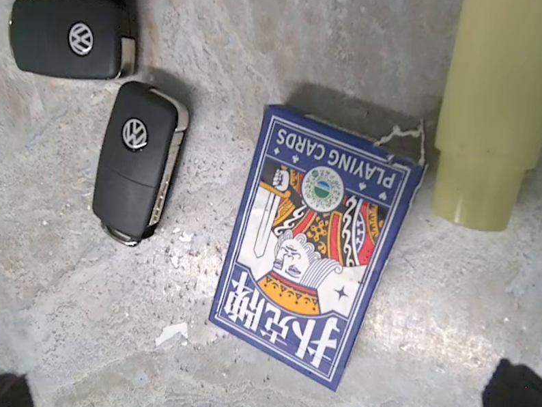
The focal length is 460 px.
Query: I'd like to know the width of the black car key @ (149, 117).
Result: That'd be about 3.4 centimeters.
